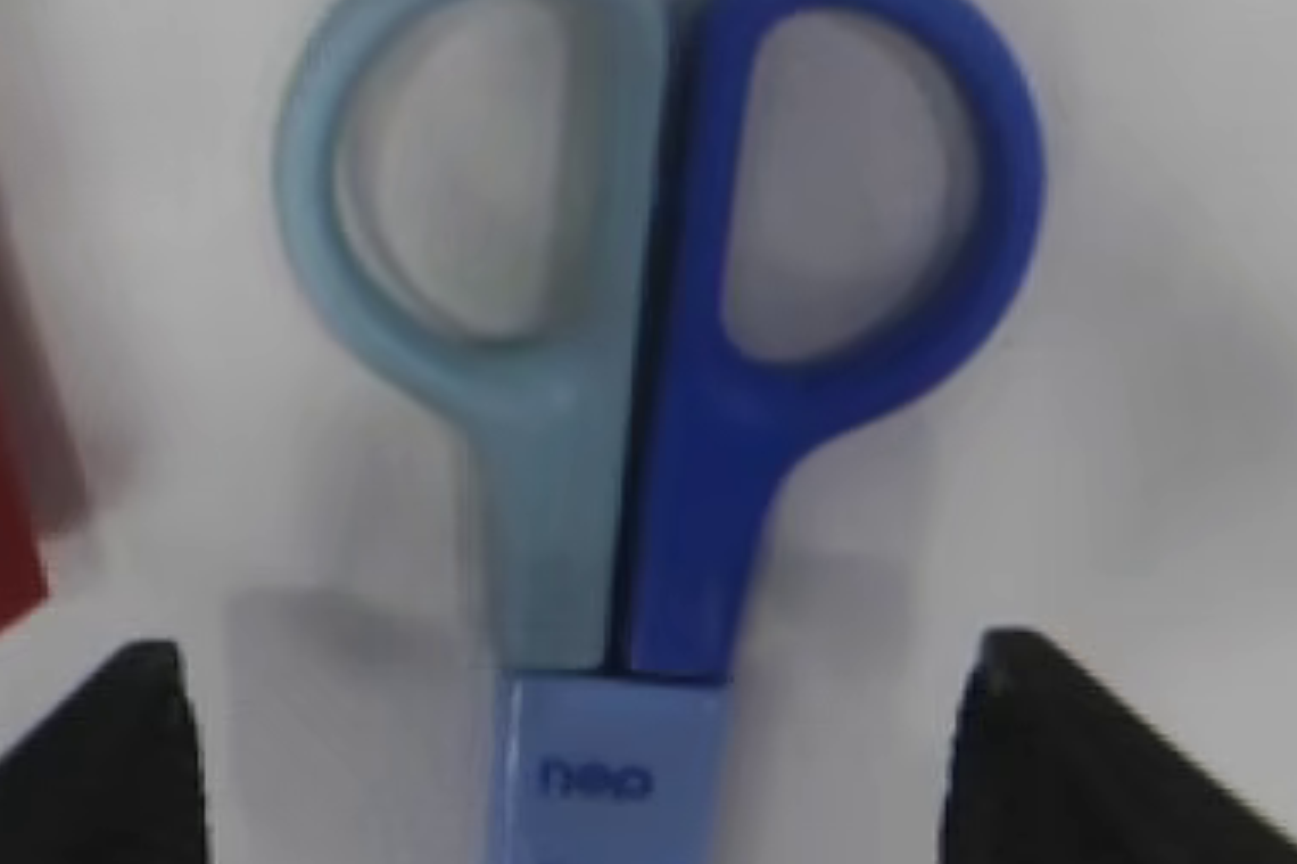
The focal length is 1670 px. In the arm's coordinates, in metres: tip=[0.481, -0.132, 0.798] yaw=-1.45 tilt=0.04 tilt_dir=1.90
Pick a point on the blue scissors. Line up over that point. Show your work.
Blue scissors: pixel (633, 445)
Spot straight below the gripper: (569, 638)
Gap right in the picture ≈ 0.005 m
Gap up in the picture ≈ 0.015 m
Picture right, in the arm's axes = (cos(yaw), sin(yaw)) = (cos(-1.45), sin(-1.45)) = (0.121, -0.993)
Picture up, in the arm's axes = (-sin(yaw), cos(yaw)) = (0.993, 0.121)
Move = gap right · picture right + gap up · picture up = 0.005 · (0.121, -0.993) + 0.015 · (0.993, 0.121) = (0.015, -0.003) m
Goal = tip + move = (0.481, -0.132) + (0.015, -0.003) = (0.496, -0.135) m
Distance to move = √(0.015² + (-0.003)²) = 0.015 m
Lined up already (within 0.02 m)? 0.015 < 0.02, so yes
